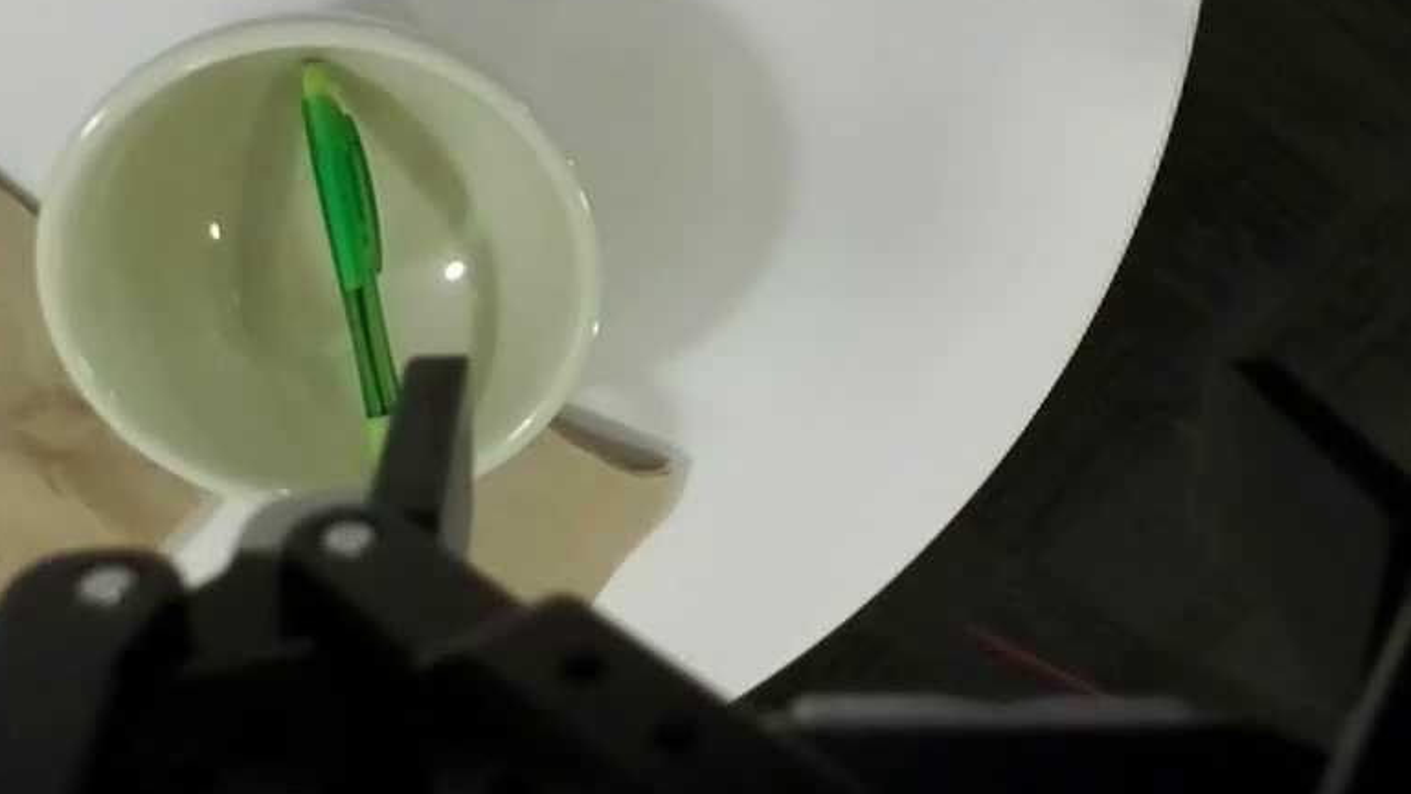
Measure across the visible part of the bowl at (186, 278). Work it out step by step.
True size ≈ 12.9 cm
Edge pixels: (40, 286), (593, 220)
Size in pixels = √((593 - 40)² + (286 - 220)²) = 557 px
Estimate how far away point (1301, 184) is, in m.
1.366
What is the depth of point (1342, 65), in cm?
130.4
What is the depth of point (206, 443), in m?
0.341
